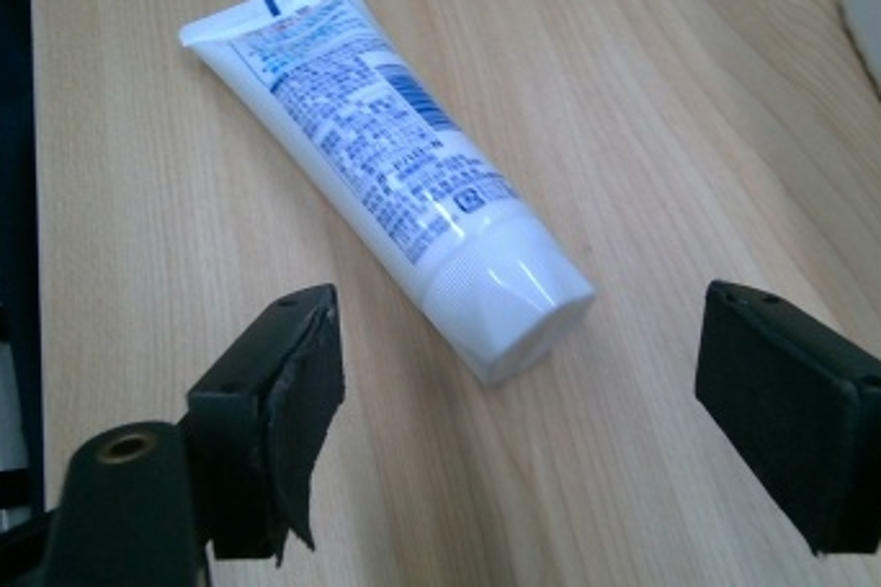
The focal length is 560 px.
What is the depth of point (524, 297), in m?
0.136
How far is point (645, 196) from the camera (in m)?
0.184
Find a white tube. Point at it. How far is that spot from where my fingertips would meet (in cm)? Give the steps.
Where the fingertips would meet: at (517, 310), depth ≈ 11.2 cm
White tube: at (294, 47), depth ≈ 16.6 cm
Ahead = object depth - fingertip depth = 16.6 - 11.2 = 5.4 cm
Right of the fingertips ≈ -6.2 cm
Down from the fingertips ≈ -7.5 cm
Distance = sqrt(ahead^2 + right^2 + down^2) = sqrt(5.4^2 + (-6.2)^2 + (-7.5)^2) = 11.1 cm
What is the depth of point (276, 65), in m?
0.163
